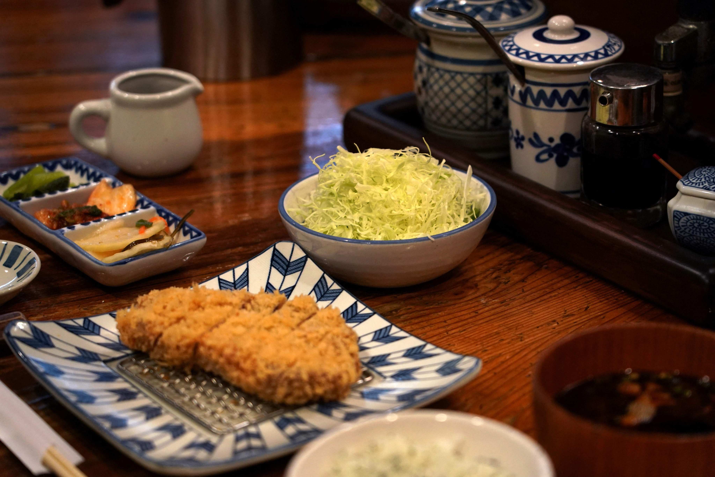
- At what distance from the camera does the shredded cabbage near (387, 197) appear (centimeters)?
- around 86.1 centimeters
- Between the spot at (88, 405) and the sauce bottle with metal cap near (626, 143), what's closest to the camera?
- the spot at (88, 405)
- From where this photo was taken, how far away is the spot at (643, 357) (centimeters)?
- around 66.2 centimeters
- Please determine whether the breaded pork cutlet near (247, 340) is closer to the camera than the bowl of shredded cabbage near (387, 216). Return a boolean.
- true
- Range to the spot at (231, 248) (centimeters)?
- around 91.2 centimeters
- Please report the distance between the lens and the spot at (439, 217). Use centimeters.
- around 85.4 centimeters
